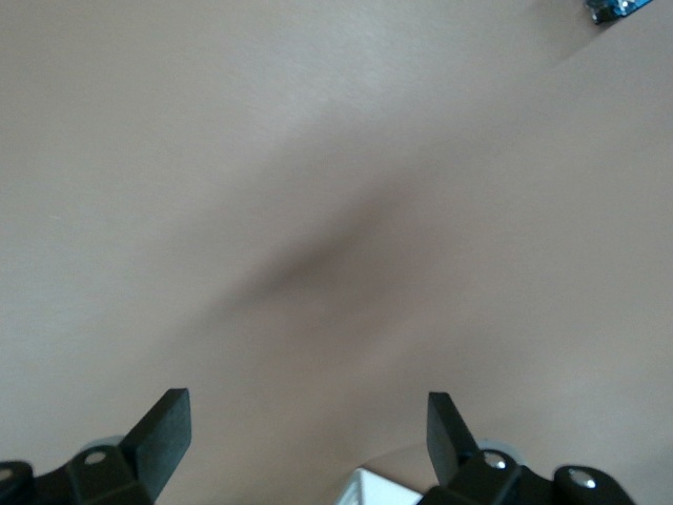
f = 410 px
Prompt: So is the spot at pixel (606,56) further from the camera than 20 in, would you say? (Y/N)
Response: N

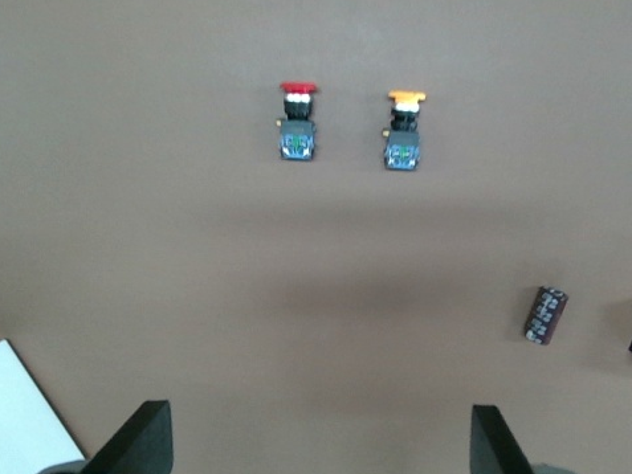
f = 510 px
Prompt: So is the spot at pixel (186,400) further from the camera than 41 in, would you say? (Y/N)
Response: N

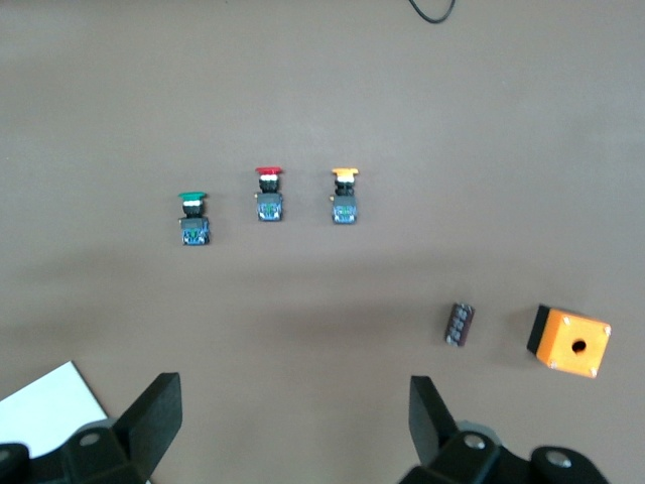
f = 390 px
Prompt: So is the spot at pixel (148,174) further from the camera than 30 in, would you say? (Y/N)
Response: N

